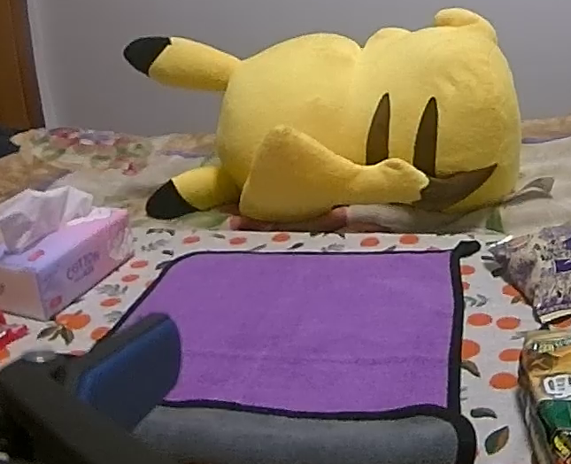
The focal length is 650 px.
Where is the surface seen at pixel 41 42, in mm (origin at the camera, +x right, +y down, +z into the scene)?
(-873, -631, 2117)

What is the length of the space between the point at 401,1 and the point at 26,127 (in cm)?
130.0

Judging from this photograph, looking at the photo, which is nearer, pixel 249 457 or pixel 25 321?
pixel 249 457

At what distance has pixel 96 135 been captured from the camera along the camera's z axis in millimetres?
1230

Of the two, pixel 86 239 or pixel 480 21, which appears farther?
pixel 480 21

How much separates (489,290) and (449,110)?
0.810ft

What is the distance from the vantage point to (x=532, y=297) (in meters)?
0.53

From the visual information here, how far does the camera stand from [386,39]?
2.656 ft

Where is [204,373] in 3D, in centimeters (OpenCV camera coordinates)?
(-6.3, 10.8, 49.4)

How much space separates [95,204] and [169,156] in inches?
8.34

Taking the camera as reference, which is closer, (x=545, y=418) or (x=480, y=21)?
(x=545, y=418)

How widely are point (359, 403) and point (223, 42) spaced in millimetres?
1653

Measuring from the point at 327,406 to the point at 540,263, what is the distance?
0.762 ft

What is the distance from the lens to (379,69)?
2.552 ft

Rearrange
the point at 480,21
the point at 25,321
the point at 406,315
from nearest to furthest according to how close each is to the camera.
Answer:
1. the point at 406,315
2. the point at 25,321
3. the point at 480,21

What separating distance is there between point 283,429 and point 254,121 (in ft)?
1.54

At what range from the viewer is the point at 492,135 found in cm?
72.5

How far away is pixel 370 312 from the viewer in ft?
1.81

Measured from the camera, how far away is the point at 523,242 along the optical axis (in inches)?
22.47

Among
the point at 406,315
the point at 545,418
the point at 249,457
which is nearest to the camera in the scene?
the point at 545,418

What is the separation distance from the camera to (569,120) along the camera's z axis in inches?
39.88

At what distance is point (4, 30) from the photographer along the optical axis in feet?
6.39

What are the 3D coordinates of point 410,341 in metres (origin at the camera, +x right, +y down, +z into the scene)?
(0.095, 0.086, 0.501)
